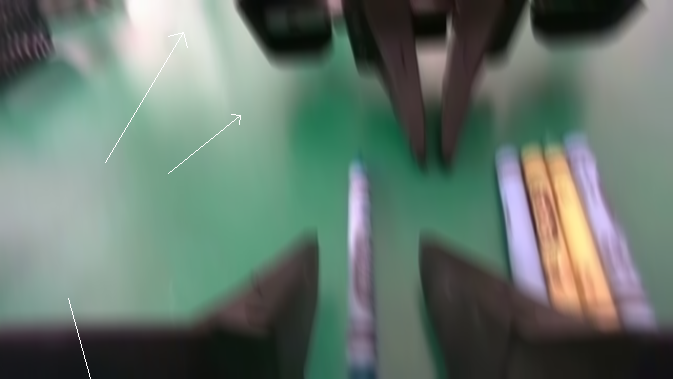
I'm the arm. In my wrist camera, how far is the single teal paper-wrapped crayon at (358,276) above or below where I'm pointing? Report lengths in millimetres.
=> 9 mm down.
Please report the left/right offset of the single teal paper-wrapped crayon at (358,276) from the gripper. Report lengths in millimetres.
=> 4 mm left.
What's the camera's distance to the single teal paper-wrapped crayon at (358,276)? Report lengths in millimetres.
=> 112 mm.
